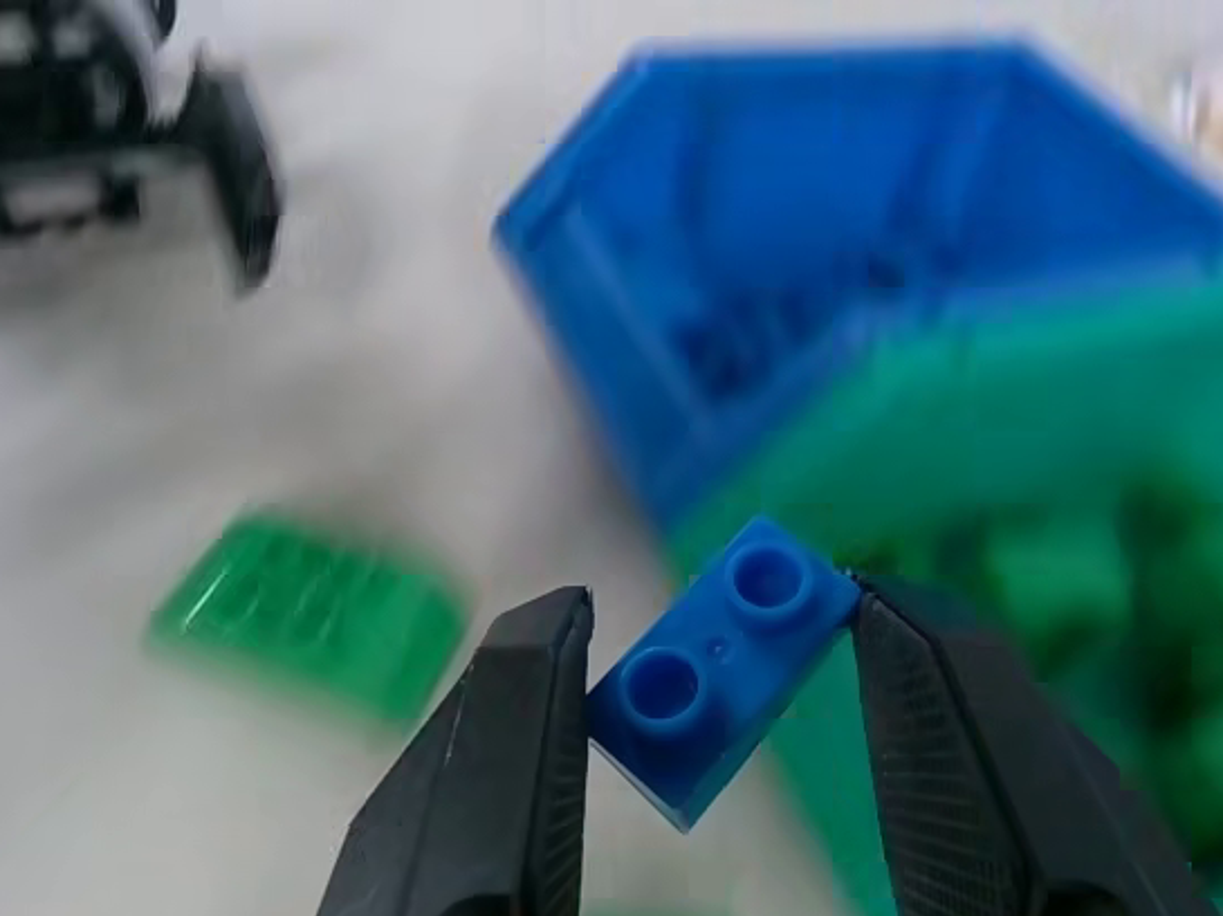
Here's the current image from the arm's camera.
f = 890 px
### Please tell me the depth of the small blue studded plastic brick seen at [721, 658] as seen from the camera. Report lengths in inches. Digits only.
3.7

